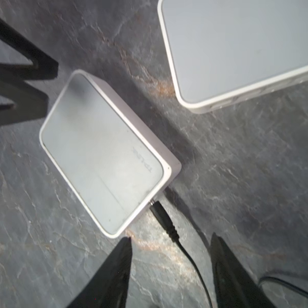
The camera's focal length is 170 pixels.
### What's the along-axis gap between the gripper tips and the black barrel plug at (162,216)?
2.3 centimetres.

